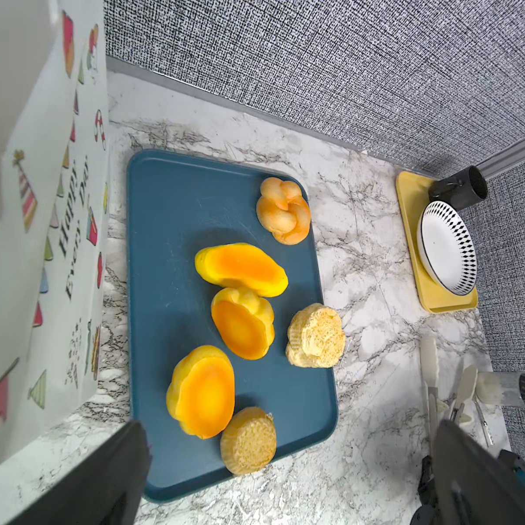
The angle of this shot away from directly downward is 31°.
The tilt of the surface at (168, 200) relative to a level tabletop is 1°.
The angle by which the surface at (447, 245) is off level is 13°.
